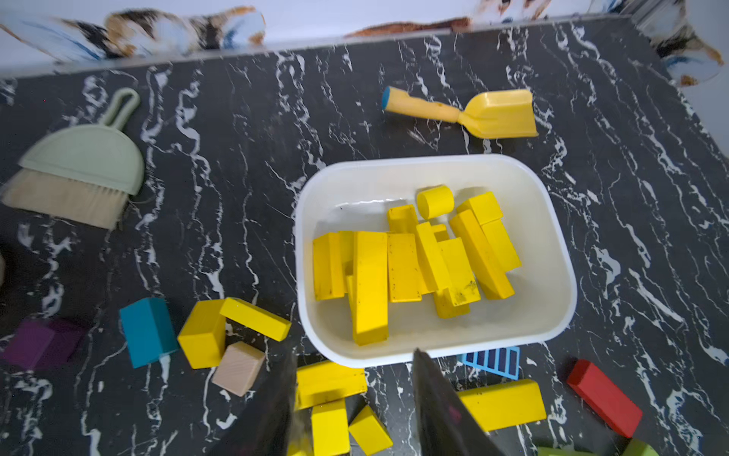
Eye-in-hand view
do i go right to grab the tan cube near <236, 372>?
no
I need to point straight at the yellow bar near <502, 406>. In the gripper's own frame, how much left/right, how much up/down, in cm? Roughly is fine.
right by 14 cm / down by 16 cm
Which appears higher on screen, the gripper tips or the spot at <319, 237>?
the spot at <319, 237>
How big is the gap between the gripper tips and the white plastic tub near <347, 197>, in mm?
about 195 mm
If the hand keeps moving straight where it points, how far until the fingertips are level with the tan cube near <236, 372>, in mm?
about 76 mm
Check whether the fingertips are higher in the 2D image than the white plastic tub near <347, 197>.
no
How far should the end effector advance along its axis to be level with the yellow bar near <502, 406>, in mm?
about 78 mm
